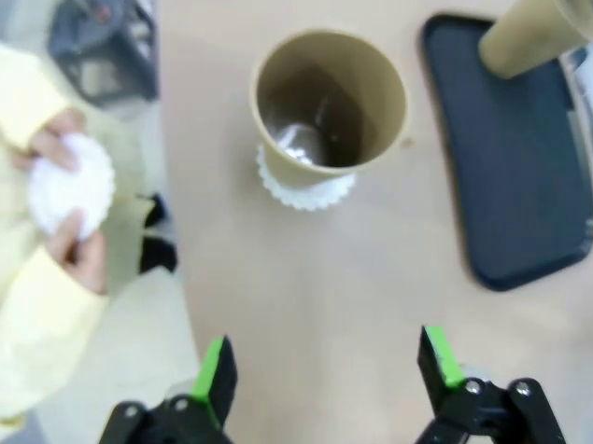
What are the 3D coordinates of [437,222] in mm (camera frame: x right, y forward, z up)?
(148, 339, 0)

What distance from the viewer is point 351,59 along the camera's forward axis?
0.187m

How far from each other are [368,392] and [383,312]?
90mm

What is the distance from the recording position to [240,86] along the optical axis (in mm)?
317

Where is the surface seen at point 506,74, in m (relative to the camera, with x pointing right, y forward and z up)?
(0.262, 0.342, 0.186)

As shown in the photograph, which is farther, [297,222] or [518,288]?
[518,288]

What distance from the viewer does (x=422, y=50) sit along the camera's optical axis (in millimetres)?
331

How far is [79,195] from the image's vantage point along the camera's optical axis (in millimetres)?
258

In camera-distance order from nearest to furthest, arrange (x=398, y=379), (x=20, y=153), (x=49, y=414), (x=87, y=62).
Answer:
(x=20, y=153), (x=398, y=379), (x=87, y=62), (x=49, y=414)

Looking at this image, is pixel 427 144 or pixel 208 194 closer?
pixel 208 194

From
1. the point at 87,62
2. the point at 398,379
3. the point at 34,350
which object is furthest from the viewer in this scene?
the point at 87,62

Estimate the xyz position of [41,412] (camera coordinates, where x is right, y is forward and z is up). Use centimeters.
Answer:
(-111.6, 101.7, -82.9)

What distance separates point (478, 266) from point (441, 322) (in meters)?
0.075

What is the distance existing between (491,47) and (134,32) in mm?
1019

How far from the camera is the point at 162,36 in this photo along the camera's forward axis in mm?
309

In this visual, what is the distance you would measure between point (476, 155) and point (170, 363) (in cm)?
116.2

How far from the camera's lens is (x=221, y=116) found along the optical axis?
31.5cm

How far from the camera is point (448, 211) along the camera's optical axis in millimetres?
341

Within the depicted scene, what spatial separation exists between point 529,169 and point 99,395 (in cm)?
148.2

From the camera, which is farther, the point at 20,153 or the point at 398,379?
the point at 398,379

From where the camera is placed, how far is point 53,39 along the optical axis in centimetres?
72.1

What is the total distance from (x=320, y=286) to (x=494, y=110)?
293 millimetres

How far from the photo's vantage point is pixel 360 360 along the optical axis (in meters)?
0.327
